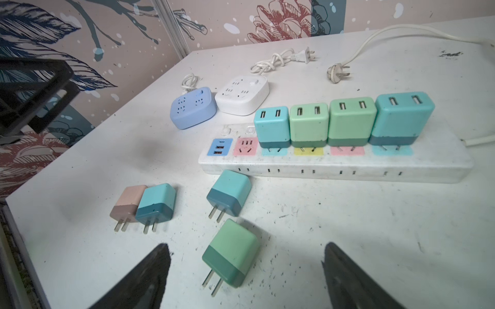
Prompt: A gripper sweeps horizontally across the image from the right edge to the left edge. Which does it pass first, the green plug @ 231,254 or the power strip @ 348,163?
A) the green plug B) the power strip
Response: B)

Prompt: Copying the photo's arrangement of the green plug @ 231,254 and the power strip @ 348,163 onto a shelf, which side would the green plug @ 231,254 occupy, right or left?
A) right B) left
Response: B)

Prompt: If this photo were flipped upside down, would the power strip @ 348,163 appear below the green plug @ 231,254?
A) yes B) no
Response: A)

